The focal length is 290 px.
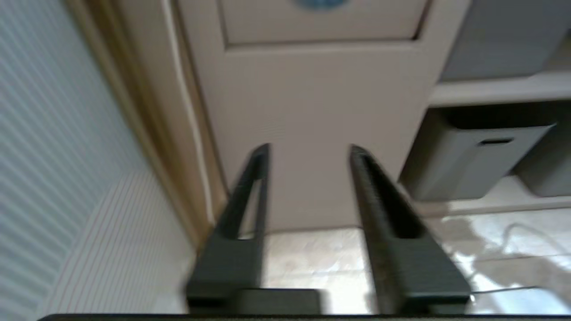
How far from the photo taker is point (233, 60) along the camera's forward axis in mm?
441

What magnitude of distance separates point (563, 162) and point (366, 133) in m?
0.623

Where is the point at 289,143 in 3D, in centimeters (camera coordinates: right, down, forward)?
(1.3, -4.3, 58.4)

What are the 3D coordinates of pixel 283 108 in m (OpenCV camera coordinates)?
(0.001, -0.101, 0.515)

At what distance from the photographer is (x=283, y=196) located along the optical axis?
2.368ft

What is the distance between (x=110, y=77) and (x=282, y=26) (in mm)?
239

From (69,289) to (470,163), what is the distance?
822 millimetres

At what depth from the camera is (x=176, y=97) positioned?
0.425 metres

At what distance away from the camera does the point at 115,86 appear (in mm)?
351

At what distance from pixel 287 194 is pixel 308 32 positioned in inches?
15.57

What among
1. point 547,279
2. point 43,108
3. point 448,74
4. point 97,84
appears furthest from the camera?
point 547,279

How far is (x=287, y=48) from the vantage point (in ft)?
1.421

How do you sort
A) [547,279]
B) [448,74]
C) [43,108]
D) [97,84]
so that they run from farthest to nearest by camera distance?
[547,279], [448,74], [97,84], [43,108]

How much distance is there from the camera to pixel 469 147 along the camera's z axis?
67.6cm

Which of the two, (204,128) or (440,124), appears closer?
(204,128)

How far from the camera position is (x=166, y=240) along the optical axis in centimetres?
52.2

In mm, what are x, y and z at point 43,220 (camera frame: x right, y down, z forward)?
(-209, 48, 253)

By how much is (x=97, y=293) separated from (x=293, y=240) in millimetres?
572

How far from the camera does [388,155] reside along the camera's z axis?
629 millimetres

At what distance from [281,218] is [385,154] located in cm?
33.3

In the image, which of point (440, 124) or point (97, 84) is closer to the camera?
point (97, 84)

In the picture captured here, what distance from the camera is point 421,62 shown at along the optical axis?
0.462 meters

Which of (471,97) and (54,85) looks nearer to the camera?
(54,85)
